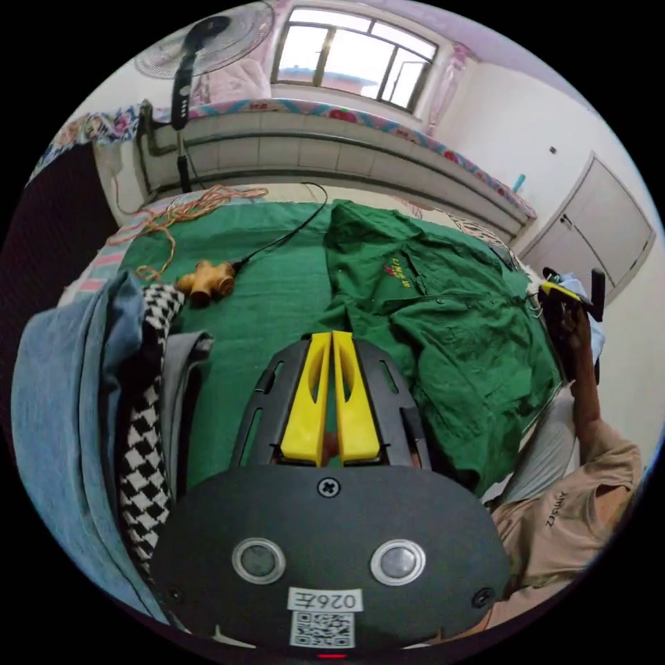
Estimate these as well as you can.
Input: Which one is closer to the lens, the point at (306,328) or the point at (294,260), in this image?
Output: the point at (306,328)
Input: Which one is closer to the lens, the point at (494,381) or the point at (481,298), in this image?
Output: the point at (494,381)
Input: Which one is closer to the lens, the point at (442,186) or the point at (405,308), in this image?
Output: the point at (405,308)
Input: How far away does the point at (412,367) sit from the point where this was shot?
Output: 11.3 inches
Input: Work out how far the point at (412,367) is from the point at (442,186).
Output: 66.7 inches
